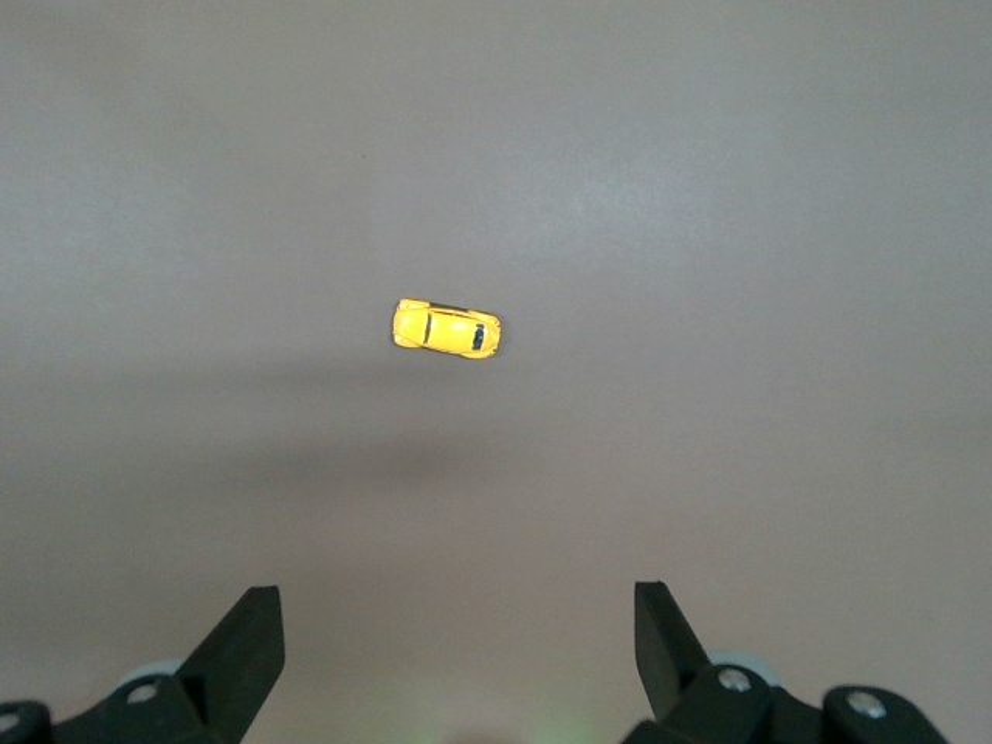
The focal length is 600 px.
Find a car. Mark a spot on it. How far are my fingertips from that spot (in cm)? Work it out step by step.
Where the fingertips would meet: at (460, 592), depth ≈ 16.4 cm
Car: at (447, 329), depth ≈ 57.2 cm
Forward = object depth - fingertip depth = 57.2 - 16.4 = 40.8 cm
Right of the fingertips ≈ -3.9 cm
Down from the fingertips ≈ -10.3 cm
Straight-line distance = √(forward² + right² + down²) = √(40.8² + (-3.9)² + (-10.3)²) = 42.3 cm
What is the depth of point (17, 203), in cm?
60.4
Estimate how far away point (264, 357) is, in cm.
62.5
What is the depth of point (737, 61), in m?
0.569
